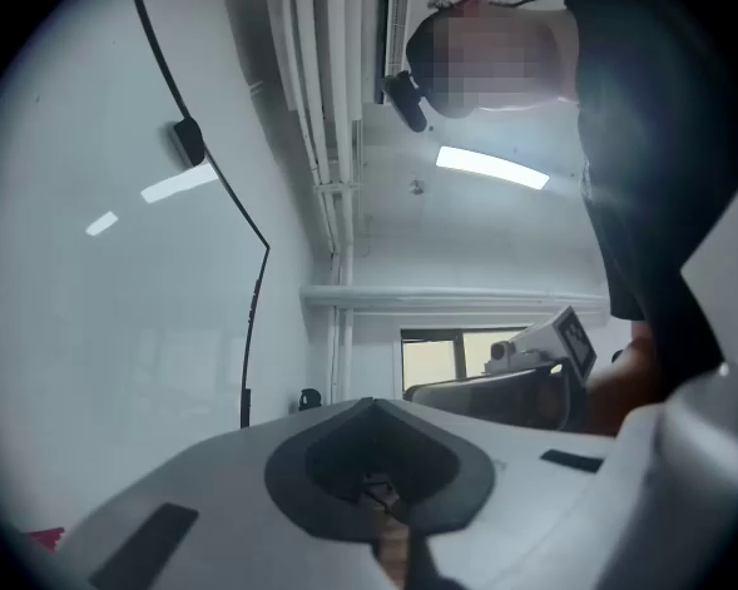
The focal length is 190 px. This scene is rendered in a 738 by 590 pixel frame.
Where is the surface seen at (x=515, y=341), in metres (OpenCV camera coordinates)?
(0.147, 0.045, 0.157)

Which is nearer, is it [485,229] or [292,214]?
[292,214]

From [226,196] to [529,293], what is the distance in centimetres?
304.8

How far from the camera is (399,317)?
250.5 centimetres

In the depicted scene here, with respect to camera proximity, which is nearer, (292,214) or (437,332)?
(292,214)

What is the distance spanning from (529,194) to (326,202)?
2.826 metres

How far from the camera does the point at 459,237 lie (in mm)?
2935

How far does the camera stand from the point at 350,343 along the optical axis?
217.3cm

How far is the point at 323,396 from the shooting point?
6.354 feet

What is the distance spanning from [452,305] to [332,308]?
148.5 centimetres

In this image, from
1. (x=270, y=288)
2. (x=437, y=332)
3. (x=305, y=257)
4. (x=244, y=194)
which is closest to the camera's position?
(x=244, y=194)

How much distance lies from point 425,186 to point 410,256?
40.20 inches

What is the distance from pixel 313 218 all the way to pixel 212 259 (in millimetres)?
2204

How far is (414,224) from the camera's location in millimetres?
2903

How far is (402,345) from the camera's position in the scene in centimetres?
249.3

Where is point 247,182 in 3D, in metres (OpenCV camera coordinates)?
(-0.769, -0.723, 0.998)

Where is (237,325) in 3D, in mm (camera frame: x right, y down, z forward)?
(-455, 99, 577)

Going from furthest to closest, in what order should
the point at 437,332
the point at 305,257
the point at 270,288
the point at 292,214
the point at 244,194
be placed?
the point at 437,332 > the point at 305,257 > the point at 292,214 > the point at 270,288 > the point at 244,194

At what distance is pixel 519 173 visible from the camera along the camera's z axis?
140.5 centimetres

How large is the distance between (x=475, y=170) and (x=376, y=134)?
108.6 centimetres

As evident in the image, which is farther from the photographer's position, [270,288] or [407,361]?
[407,361]

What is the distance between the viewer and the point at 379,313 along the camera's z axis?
2.500m

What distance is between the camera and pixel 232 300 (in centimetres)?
55.8
